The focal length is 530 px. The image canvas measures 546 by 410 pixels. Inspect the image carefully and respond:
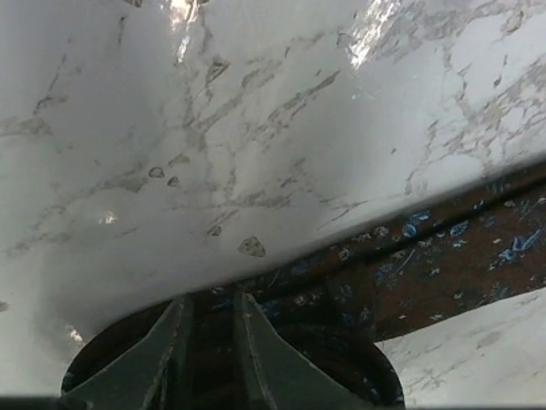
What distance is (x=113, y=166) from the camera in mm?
121

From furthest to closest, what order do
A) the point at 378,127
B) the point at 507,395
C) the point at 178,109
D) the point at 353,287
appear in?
the point at 507,395, the point at 353,287, the point at 378,127, the point at 178,109

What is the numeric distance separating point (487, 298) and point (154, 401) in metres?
0.170

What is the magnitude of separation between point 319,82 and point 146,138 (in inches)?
1.66

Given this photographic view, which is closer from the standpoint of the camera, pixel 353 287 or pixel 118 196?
pixel 118 196

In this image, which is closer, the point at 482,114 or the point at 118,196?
the point at 118,196

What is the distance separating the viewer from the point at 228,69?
11.5 centimetres

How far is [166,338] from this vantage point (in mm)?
103

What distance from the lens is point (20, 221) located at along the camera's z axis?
12.1 centimetres

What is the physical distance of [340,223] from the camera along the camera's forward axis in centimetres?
16.4

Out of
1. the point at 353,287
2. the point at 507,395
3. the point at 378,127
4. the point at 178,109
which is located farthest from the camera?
the point at 507,395

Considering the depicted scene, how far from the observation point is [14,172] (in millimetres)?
112

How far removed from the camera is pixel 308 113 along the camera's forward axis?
0.429 ft

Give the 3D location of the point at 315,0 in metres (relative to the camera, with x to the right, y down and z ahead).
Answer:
(0.008, -0.042, 0.112)

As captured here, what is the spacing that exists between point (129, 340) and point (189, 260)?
0.110 ft

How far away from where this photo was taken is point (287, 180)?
0.144 meters

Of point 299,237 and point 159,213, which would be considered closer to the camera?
point 159,213

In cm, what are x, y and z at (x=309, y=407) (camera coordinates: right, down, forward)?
(0.5, 2.8, 7.1)

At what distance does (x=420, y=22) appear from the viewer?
0.409 ft

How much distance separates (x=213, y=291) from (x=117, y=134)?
6.7 centimetres

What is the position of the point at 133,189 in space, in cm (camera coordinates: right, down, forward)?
(-3.5, -0.4, 12.7)

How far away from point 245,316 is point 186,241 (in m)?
0.036

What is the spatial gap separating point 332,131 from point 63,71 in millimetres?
67
